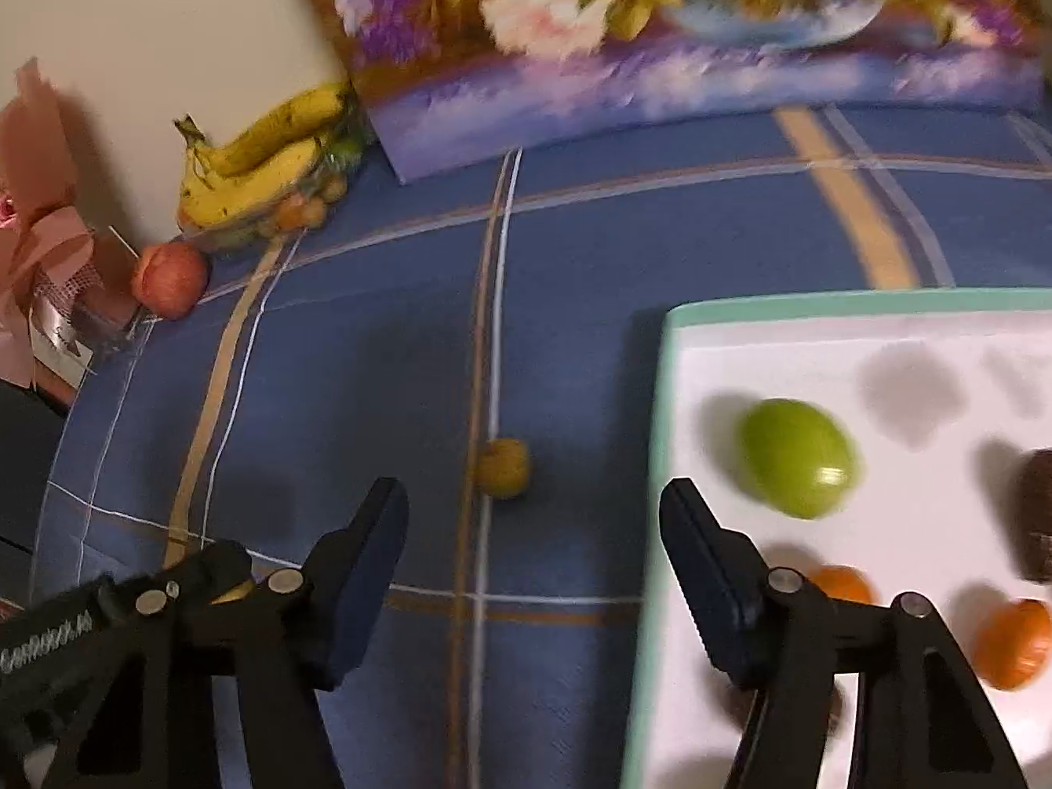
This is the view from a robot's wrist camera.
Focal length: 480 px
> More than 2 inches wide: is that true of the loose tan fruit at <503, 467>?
No.
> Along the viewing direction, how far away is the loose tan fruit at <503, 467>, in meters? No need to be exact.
It's 0.19 meters away.
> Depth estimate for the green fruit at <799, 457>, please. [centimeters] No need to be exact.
Around 14 centimeters.
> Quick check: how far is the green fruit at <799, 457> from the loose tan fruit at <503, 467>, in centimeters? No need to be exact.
It comes to 11 centimeters.
